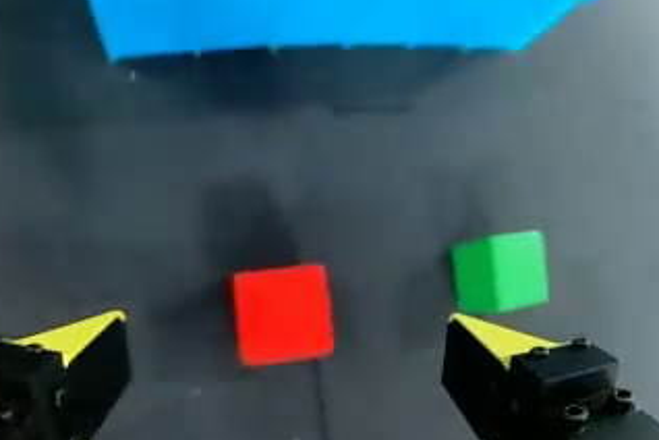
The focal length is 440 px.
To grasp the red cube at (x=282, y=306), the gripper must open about 0.030 metres.
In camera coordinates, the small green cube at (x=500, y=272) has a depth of 0.153 metres.
